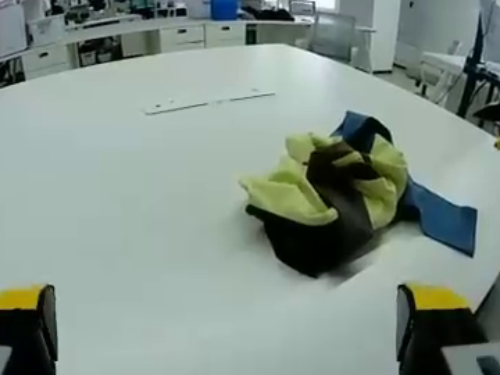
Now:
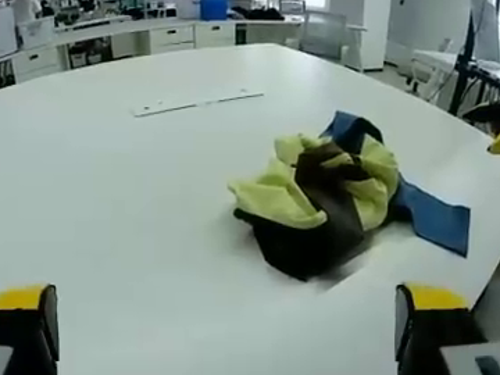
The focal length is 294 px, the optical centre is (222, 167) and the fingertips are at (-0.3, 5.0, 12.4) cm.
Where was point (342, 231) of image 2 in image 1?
[352, 229]
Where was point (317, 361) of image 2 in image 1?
[325, 357]
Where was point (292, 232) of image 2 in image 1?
[303, 229]
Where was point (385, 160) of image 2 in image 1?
[395, 160]
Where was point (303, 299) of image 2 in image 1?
[312, 295]
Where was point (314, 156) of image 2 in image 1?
[325, 154]
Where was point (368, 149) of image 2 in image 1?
[378, 149]
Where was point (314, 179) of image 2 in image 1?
[325, 177]
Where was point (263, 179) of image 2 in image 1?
[274, 177]
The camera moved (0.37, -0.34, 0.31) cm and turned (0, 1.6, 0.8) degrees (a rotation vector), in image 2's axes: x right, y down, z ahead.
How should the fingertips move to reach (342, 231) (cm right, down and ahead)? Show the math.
In image 1: (352, 229)
Lens distortion: too large to triangulate
Depth by eye ≈ 24.2 cm
Right of the camera ≈ 10.7 cm
Down from the camera ≈ 5.7 cm
From the fingertips = (right, down, depth) - fingertips = (10.7, 5.7, 24.2) - (-0.3, 5.0, 12.4) = (11.0, 0.7, 11.8) cm
Between the fingers? no
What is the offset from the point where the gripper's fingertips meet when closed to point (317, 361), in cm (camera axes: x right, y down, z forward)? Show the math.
In image 1: (325, 357)
Lens distortion: too large to triangulate
Depth by eye ≈ 17.7 cm
Right of the camera ≈ 7.1 cm
Down from the camera ≈ 14.6 cm
From the fingertips = (right, down, depth) - fingertips = (7.1, 14.6, 17.7) - (-0.3, 5.0, 12.4) = (7.4, 9.6, 5.3) cm
Between the fingers? no
